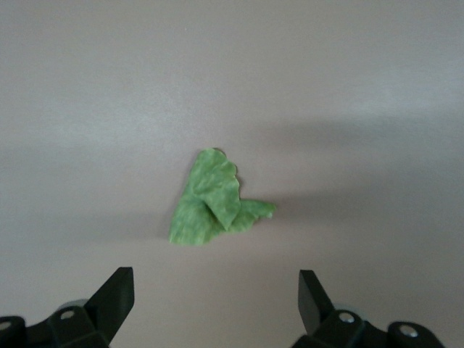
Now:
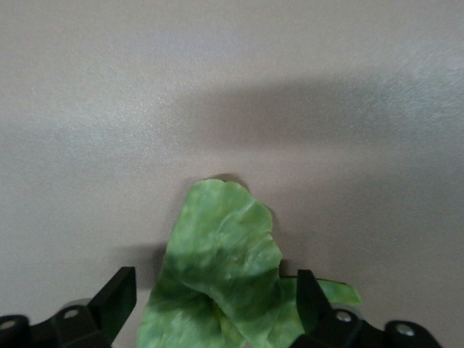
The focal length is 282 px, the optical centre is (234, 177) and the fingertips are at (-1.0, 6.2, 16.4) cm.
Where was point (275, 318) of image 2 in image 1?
[235, 215]
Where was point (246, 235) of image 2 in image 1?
[223, 175]
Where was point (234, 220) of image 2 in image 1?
[218, 168]
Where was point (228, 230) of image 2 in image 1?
[215, 173]
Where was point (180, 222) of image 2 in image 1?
[194, 168]
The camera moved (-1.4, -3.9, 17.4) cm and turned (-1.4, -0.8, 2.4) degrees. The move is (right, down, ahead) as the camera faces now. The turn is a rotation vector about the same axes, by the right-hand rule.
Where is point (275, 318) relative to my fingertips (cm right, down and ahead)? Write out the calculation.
Same point in image 1: (235, 215)
Lens distortion: small
Without the rotation = (235, 215) rotated by (1.4, 0.8, -2.4) degrees = (240, 208)
Parallax in y = 208 - 318 = -110 px
Pixels from centre = 208 - 177 = 31 px
Depth = (focal length * move down - pixels from centre * move ahead) / parallax = (282 * (-3.9) - 31 * 17.4) / (-110) = (-1099.8 - 539.4) / (-110) = -1639.2 / (-110) = 14.9 cm
Right of the camera = (x - centre x) * depth / focal length = (275 - 234) * 14.9 / 282 = 2.2 cm
Down from the camera = (y - centre y) * depth / focal length = (318 - 177) * 14.9 / 282 = 7.5 cm
From the fingertips = (right, down, depth) - fingertips = (2.2, 7.5, 14.9) - (-1.0, 6.2, 16.4) = (3.2, 1.3, -1.5) cm
Between the fingers? maybe
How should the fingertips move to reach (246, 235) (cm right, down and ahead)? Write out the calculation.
Same point in image 1: (223, 175)
Lens distortion: small
Without the rotation = (223, 175) rotated by (1.4, 0.8, -2.4) degrees = (227, 168)
Parallax in y = 168 - 235 = -67 px
Pixels from centre = 168 - 177 = -9 px
Depth = (focal length * move down - pixels from centre * move ahead) / parallax = (282 * (-3.9) - (-9) * 17.4) / (-67) = (-1099.8 - (-156.6)) / (-67) = -943.2 / (-67) = 14.1 cm
Right of the camera = (x - centre x) * depth / focal length = (246 - 234) * 14.1 / 282 = 0.6 cm
Down from the camera = (y - centre y) * depth / focal length = (235 - 177) * 14.1 / 282 = 2.9 cm
From the fingertips = (right, down, depth) - fingertips = (0.6, 2.9, 14.1) - (-1.0, 6.2, 16.4) = (1.6, -3.3, -2.3) cm
Between the fingers? no
